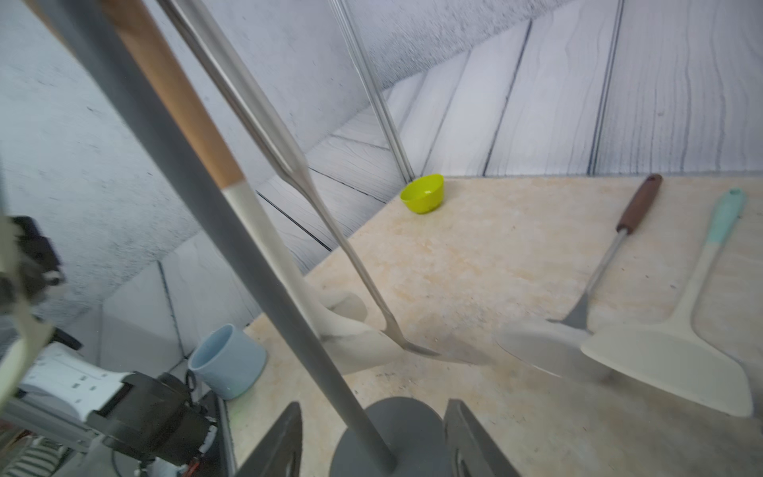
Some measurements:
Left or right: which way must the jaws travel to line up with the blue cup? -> left
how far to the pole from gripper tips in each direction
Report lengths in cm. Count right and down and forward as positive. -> -7.6, -2.2, 7.6
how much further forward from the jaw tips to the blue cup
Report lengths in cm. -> 25.6
